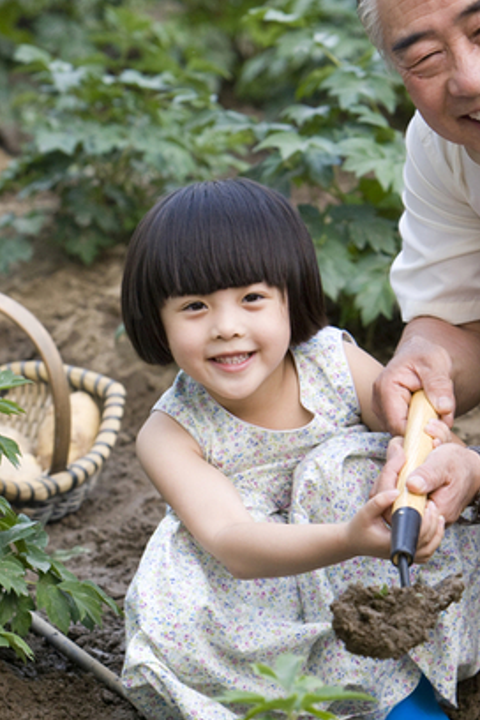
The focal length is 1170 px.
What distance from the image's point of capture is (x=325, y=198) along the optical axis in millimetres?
4637

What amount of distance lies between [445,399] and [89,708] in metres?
1.00

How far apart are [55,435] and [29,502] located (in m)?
0.20

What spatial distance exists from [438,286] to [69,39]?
3830 millimetres

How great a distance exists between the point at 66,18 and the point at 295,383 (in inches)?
164

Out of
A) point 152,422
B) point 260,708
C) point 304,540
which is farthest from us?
point 152,422

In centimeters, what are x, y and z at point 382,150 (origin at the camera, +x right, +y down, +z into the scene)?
(43, -64, 360)

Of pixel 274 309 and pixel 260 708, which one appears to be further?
pixel 274 309

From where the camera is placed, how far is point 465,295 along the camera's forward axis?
9.19 ft

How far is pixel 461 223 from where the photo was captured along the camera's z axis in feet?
9.09

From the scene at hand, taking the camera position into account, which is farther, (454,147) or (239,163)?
(239,163)

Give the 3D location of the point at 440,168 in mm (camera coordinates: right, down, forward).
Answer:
(464, -441, 2725)

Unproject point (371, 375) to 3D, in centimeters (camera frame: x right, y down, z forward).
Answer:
(30, 3, 262)

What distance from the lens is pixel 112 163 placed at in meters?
4.49

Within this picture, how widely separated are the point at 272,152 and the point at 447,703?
82.5 inches

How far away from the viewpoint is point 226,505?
2.34m

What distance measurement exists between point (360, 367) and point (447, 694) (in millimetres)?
747

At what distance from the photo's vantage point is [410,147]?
2.83 meters

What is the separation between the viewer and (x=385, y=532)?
6.74 ft

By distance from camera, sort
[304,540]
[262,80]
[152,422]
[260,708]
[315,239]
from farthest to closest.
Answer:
[262,80] > [315,239] > [152,422] > [304,540] > [260,708]

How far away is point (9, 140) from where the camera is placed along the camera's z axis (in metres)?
6.01

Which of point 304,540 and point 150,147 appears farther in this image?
point 150,147

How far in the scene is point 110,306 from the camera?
14.7 ft
